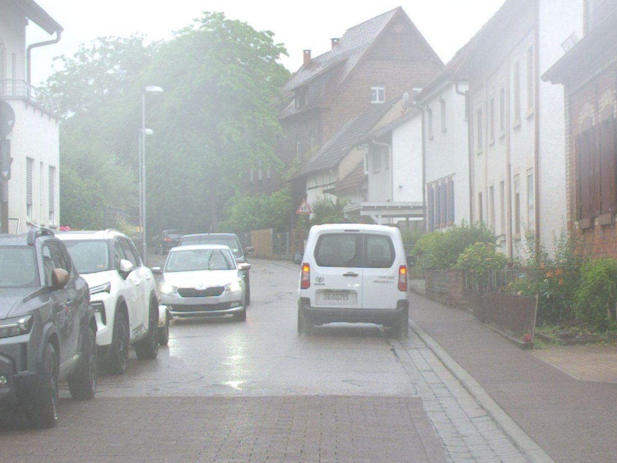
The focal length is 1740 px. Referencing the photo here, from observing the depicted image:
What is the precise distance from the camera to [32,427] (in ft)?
49.5

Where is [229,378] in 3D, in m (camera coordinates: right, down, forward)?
(-0.87, 1.63, 19.39)

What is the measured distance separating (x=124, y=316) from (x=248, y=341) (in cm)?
795

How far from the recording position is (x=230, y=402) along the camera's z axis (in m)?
16.6

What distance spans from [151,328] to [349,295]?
6.29 m

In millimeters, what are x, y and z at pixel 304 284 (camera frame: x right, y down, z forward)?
(-51, 819, 26922)

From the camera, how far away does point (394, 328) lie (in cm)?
2766

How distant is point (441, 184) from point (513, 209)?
70.3 ft

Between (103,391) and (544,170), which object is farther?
(544,170)

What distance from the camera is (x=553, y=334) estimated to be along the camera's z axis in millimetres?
26185

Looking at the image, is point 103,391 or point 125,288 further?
point 125,288

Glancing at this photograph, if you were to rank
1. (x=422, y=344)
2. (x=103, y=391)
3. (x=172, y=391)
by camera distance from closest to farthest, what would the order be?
(x=103, y=391)
(x=172, y=391)
(x=422, y=344)

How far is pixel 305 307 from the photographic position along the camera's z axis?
26.7m

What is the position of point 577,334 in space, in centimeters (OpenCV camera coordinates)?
(398, 152, 2564)

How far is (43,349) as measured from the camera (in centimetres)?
1363

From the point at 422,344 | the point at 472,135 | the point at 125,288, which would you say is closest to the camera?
the point at 125,288

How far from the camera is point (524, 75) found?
42643 millimetres

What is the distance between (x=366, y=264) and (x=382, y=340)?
130 cm

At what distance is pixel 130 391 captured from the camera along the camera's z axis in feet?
59.7

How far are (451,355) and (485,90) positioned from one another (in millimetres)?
30649

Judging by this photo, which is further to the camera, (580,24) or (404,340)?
(580,24)

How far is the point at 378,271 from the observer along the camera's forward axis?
26.9 metres

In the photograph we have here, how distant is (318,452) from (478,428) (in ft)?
6.95
